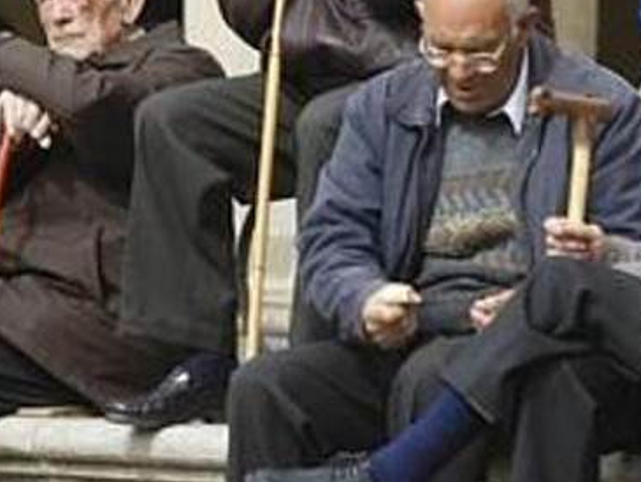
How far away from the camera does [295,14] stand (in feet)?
54.9

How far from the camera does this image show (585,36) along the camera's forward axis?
2106 centimetres

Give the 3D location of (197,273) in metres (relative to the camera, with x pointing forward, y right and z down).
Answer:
(16.57, -0.26, 0.07)

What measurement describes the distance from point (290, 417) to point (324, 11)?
1287 millimetres

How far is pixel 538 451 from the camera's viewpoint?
49.9 feet

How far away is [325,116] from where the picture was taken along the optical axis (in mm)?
16421

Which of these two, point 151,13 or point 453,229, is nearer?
point 453,229

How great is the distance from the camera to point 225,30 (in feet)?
65.0

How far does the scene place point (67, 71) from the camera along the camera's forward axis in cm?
1691

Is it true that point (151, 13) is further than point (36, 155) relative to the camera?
Yes

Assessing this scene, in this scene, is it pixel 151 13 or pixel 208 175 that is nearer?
pixel 208 175

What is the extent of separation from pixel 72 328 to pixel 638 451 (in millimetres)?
1870

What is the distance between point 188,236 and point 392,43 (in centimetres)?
59

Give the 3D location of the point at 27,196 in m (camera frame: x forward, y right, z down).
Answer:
(17.14, -0.64, -0.10)

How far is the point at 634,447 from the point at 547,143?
677 millimetres

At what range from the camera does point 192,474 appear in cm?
1676

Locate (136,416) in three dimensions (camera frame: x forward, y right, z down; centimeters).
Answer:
(1683, -40, 38)

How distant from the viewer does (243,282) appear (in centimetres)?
1811

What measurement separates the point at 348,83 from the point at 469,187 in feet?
2.90

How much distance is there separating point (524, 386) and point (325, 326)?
0.84 metres

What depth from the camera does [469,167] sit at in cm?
1586
